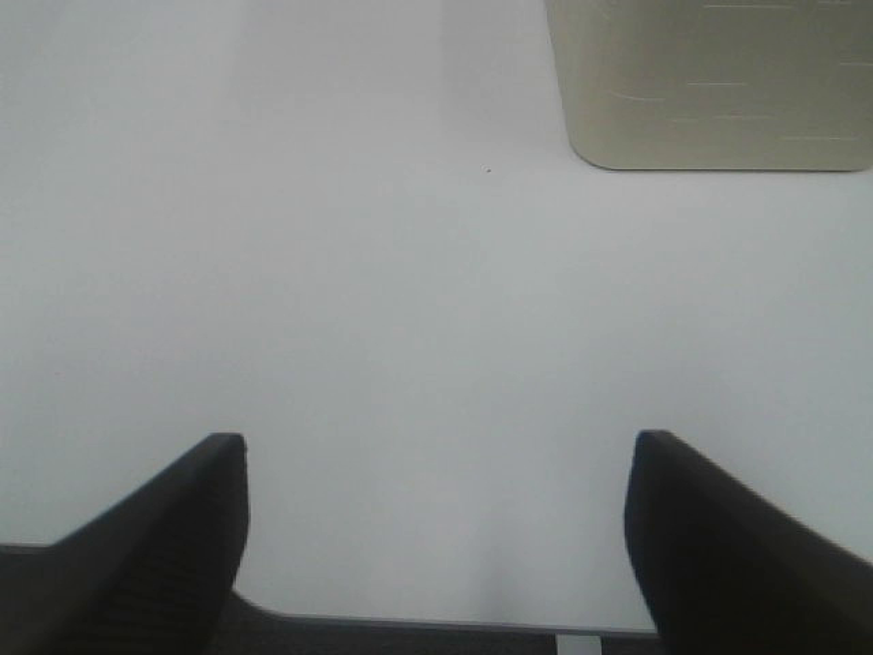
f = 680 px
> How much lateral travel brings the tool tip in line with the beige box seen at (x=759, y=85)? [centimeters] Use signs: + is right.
18.7
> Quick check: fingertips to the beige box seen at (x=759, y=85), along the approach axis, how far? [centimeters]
30.0
